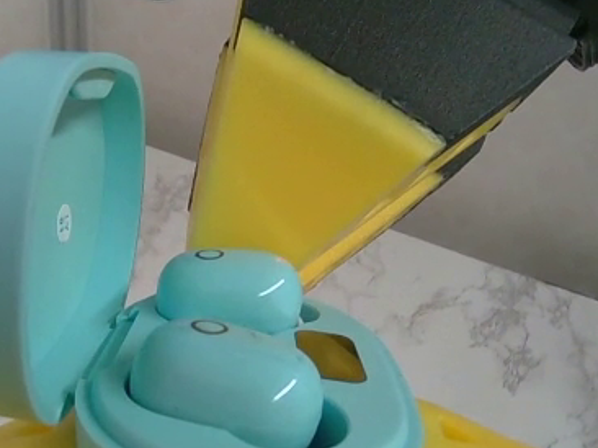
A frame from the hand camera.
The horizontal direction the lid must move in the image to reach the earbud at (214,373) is right.
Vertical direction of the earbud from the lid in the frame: down
